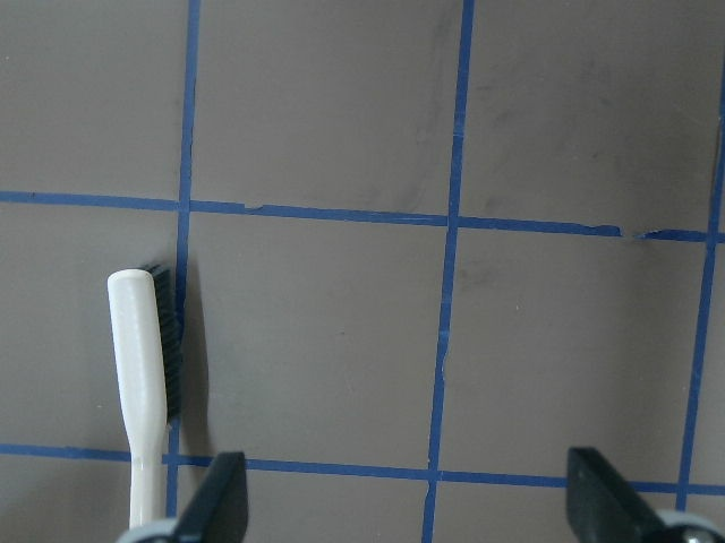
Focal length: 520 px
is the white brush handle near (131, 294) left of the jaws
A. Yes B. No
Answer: A. Yes
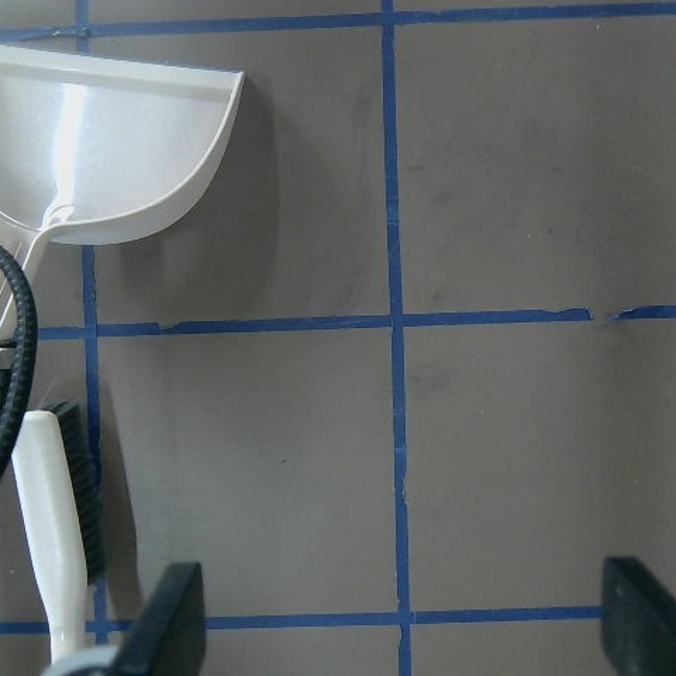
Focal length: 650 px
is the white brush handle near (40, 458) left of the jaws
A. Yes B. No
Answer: A. Yes
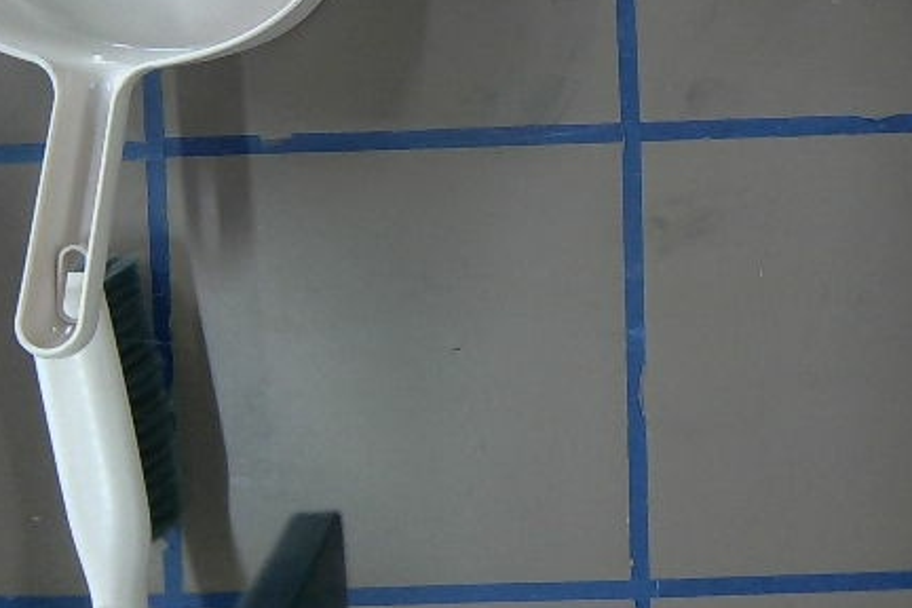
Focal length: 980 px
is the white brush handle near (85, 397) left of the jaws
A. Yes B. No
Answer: A. Yes
